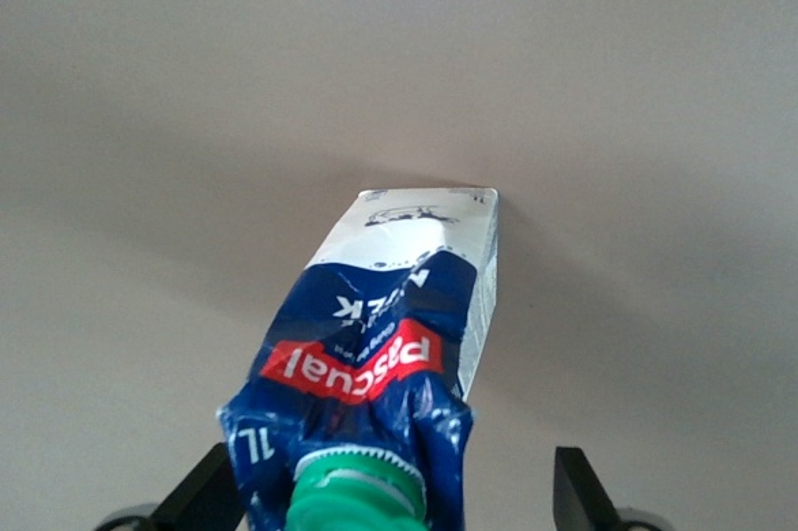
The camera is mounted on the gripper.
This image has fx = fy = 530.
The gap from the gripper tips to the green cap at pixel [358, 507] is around 0.056 meters.
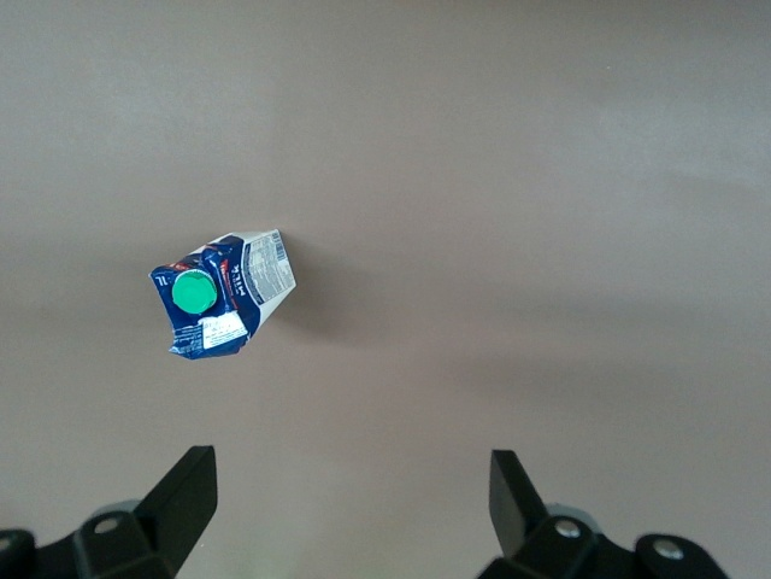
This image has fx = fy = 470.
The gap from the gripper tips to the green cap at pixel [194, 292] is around 0.242 meters.
